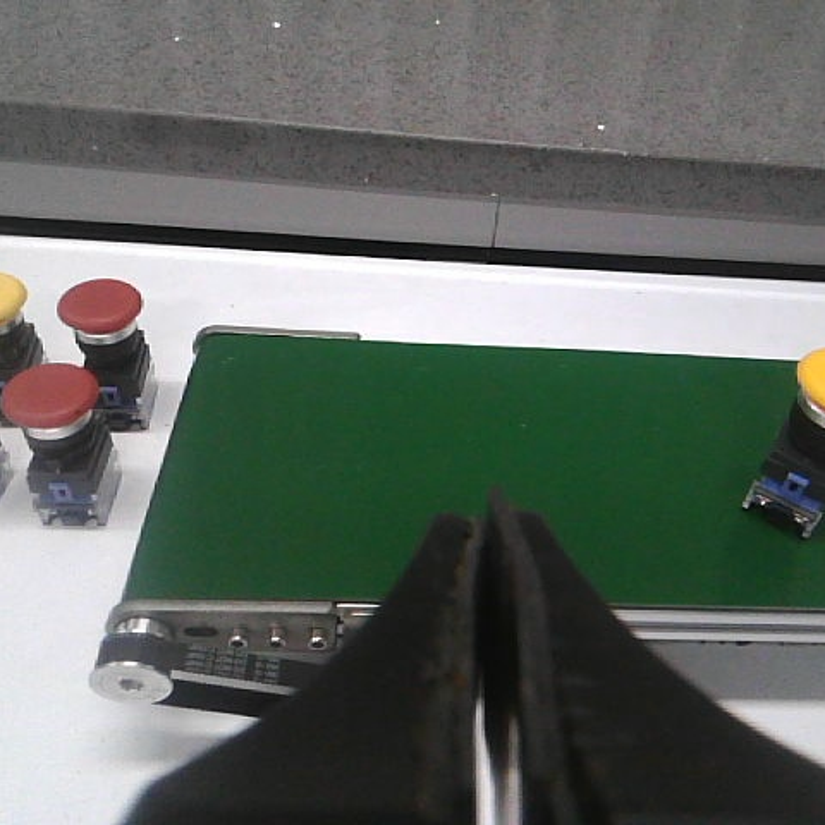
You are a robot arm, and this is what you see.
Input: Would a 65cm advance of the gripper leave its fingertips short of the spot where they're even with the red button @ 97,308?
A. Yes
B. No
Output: B
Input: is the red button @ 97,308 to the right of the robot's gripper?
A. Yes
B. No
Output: B
